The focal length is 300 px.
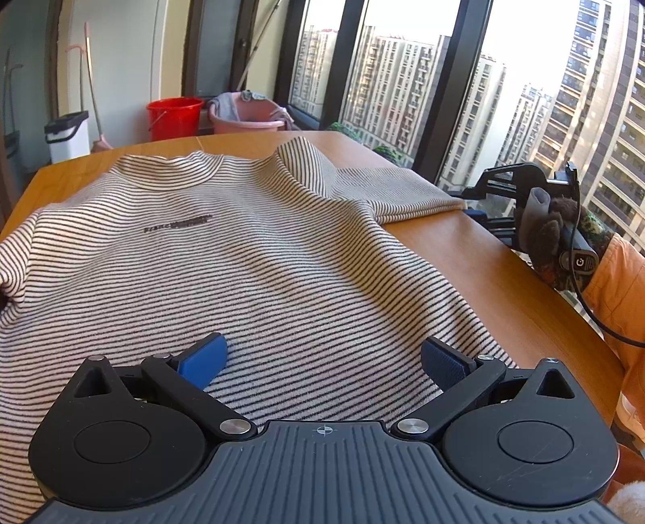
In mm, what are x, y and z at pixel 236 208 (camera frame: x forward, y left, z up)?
(235, 70, 47)

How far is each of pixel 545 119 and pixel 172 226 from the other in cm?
93.8

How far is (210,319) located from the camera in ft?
0.480

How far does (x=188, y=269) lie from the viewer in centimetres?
17.3

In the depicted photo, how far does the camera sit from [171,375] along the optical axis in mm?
78

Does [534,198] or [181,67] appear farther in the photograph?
[181,67]

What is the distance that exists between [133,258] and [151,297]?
0.152ft

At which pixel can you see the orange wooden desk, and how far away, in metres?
(476, 257), 0.265 metres

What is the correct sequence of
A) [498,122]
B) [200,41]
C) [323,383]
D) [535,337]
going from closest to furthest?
[323,383] < [535,337] < [498,122] < [200,41]

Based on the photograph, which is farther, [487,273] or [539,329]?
[487,273]

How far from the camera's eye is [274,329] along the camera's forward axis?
149 mm

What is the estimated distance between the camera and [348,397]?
12.8cm

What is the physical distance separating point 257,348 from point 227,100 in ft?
5.843

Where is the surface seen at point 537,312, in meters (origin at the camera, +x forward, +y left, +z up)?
(0.218, -0.194, -0.042)

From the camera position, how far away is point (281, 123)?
4.618ft

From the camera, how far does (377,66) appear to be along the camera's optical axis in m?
1.090

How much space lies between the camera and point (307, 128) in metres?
1.553

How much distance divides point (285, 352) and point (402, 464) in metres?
0.098
